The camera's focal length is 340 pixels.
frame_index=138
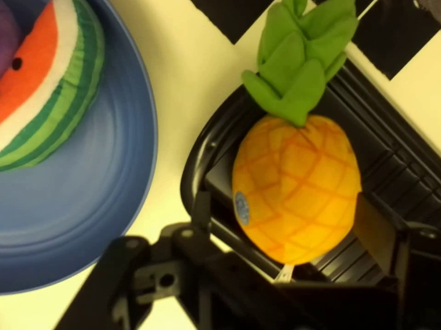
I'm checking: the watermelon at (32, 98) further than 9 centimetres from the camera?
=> yes
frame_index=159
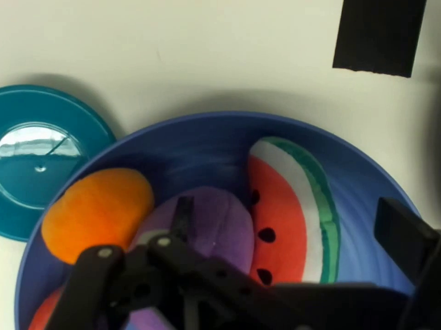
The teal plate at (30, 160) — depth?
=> about 20.7 centimetres
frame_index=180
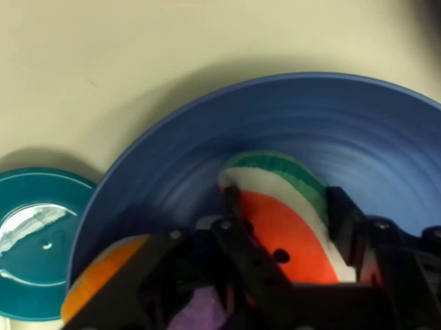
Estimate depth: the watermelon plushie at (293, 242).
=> about 15.3 centimetres
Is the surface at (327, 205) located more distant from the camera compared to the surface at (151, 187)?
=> no
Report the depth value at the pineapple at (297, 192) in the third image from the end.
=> about 19.0 centimetres
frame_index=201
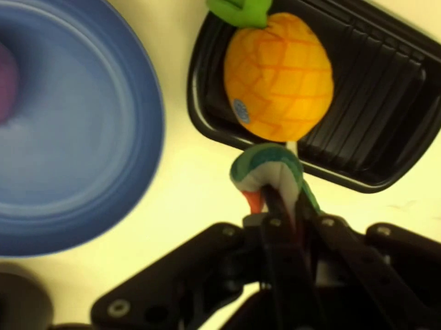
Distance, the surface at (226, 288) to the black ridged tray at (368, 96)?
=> about 28.4 centimetres
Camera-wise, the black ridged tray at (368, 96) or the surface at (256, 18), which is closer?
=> the surface at (256, 18)
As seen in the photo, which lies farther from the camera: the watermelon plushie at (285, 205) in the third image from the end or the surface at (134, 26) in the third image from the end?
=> the surface at (134, 26) in the third image from the end
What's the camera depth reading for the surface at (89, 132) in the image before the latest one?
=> about 19.5 centimetres
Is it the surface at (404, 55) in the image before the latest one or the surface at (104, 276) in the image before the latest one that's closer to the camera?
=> the surface at (104, 276) in the image before the latest one
